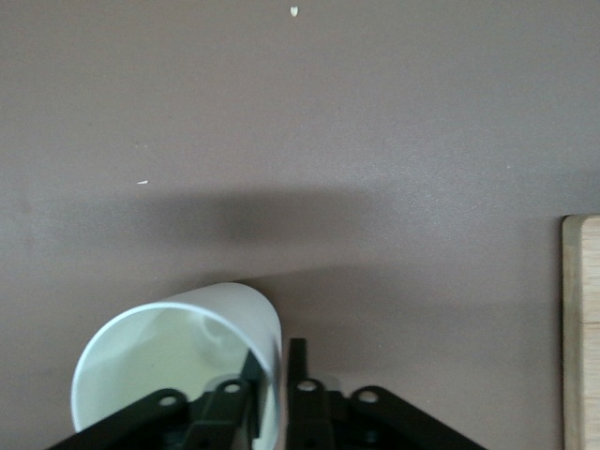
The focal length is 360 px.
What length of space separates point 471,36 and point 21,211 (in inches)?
10.76

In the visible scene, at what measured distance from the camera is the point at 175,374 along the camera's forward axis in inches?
7.42

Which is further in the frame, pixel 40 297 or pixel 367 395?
pixel 40 297

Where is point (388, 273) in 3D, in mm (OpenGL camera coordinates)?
(47, -26, -198)

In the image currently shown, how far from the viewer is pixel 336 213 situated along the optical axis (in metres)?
0.199

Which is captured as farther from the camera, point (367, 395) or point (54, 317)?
point (54, 317)

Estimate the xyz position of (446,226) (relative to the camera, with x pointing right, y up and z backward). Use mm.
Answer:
(77, 0, -194)

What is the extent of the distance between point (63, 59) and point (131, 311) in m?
0.164

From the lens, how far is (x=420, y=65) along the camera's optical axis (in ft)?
0.627

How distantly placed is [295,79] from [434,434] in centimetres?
17.4

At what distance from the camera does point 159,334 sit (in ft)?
0.607

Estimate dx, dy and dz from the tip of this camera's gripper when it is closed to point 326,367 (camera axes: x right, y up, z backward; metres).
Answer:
(0.025, -0.019, -0.040)

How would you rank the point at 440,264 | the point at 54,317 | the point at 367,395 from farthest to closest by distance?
the point at 54,317 → the point at 440,264 → the point at 367,395

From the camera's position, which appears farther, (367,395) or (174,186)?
(174,186)

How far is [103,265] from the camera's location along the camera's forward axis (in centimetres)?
21.2

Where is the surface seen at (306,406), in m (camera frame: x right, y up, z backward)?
(0.001, -0.053, -0.106)

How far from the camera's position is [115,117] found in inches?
8.15

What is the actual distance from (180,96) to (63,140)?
0.247ft

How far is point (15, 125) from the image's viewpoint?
0.212 m

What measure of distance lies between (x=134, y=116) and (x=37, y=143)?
2.46 inches

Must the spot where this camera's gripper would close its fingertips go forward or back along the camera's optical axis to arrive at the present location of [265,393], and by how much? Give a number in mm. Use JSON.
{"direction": "back", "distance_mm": 26}

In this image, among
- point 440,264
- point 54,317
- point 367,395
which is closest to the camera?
point 367,395

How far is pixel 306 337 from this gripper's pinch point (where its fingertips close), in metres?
0.042

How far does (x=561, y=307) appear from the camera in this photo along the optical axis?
0.191 metres

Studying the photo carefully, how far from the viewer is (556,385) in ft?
0.634

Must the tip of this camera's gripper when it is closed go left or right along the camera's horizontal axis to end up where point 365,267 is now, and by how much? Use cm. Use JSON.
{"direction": "right", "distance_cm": 4.5}

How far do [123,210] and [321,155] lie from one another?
118 millimetres
